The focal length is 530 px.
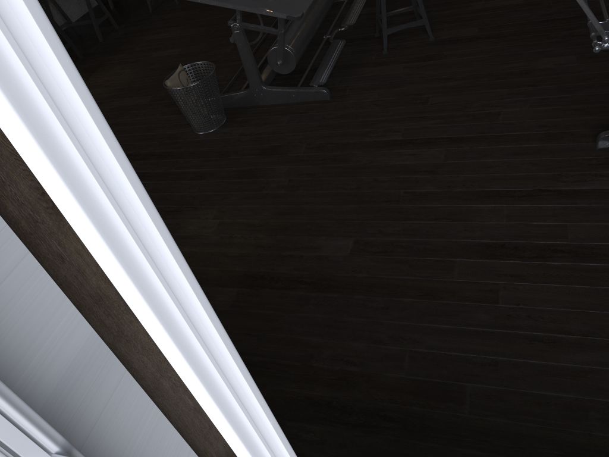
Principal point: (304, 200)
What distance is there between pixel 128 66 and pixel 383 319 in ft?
12.6

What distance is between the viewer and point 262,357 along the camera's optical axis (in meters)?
2.02

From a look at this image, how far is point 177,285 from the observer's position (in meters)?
0.25

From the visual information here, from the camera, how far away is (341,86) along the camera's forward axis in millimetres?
3522

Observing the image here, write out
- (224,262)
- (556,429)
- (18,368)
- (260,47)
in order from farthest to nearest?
(260,47)
(224,262)
(556,429)
(18,368)

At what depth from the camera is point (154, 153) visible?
3469 millimetres

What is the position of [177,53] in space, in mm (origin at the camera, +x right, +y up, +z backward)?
(-1157, 1340, -4801)

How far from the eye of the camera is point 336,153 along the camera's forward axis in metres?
2.93

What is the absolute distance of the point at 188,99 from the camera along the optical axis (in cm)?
331

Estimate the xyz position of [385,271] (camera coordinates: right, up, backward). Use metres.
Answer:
(0.33, -0.29, -2.19)

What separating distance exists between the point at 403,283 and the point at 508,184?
73 centimetres

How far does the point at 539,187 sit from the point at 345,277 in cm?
95

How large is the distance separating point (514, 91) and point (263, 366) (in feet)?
6.76

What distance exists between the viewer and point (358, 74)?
3.60m

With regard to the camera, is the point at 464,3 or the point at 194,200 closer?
the point at 194,200

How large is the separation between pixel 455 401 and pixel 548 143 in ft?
4.70

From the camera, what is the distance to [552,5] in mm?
3652

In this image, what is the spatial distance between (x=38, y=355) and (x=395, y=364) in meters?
1.44

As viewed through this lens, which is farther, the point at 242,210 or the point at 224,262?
the point at 242,210

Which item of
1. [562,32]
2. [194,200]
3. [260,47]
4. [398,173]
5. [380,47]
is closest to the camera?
[398,173]

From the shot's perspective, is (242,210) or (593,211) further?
(242,210)

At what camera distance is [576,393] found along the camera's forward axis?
5.32ft

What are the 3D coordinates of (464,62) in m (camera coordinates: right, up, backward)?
(1.02, 0.88, -3.35)
